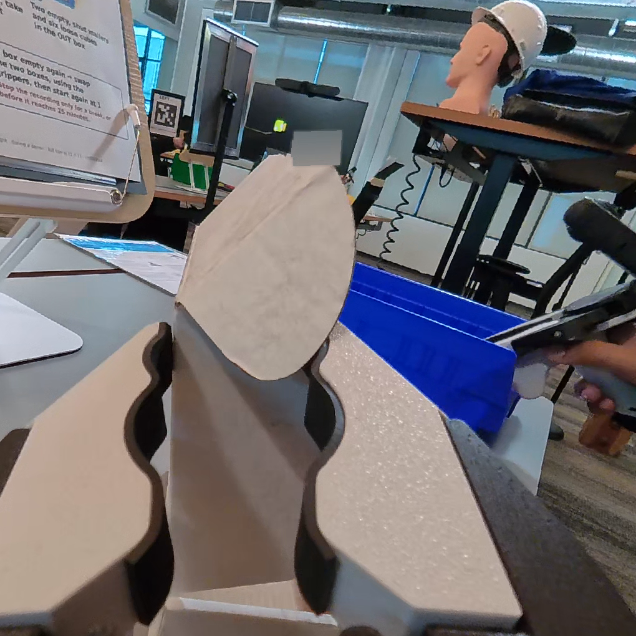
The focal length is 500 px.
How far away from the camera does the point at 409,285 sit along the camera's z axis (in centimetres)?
70.2

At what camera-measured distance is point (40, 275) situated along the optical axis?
0.59 metres

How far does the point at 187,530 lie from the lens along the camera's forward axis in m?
0.14

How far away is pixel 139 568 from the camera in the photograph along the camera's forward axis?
6.3 cm

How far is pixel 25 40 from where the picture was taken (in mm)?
337

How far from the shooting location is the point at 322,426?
10.8cm

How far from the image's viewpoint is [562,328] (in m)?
0.46
